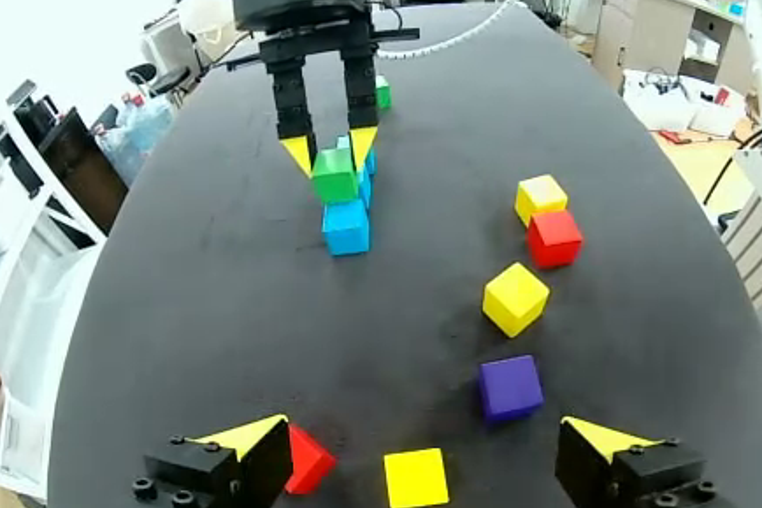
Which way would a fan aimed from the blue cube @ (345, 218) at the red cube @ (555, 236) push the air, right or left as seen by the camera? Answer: Right
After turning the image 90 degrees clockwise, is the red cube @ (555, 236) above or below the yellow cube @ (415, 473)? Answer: Below
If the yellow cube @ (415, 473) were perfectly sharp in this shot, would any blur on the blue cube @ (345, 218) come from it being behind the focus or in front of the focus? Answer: Behind the focus
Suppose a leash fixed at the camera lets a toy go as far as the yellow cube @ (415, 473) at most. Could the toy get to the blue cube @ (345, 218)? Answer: No
